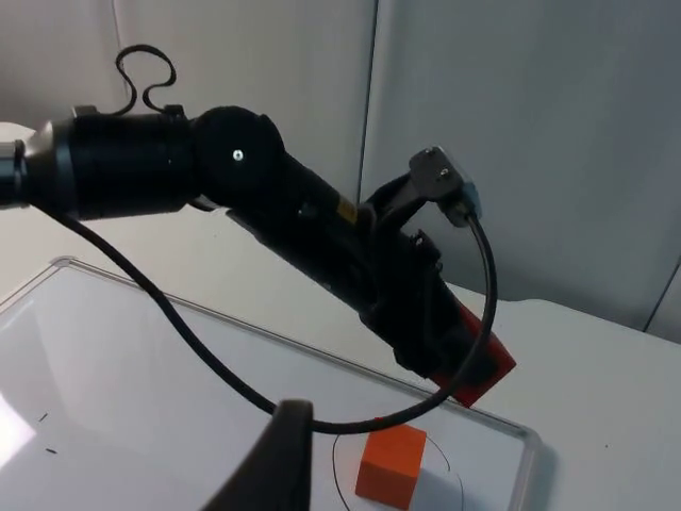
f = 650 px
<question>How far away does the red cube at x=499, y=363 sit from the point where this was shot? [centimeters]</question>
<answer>44.3 cm</answer>
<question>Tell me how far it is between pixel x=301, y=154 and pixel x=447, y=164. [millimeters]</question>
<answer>513 mm</answer>
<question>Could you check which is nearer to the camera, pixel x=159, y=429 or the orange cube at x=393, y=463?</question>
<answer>the orange cube at x=393, y=463</answer>
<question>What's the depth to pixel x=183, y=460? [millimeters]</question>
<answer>592 mm</answer>
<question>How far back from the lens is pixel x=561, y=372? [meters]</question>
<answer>0.719 m</answer>
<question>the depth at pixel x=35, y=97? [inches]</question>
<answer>42.9 in</answer>
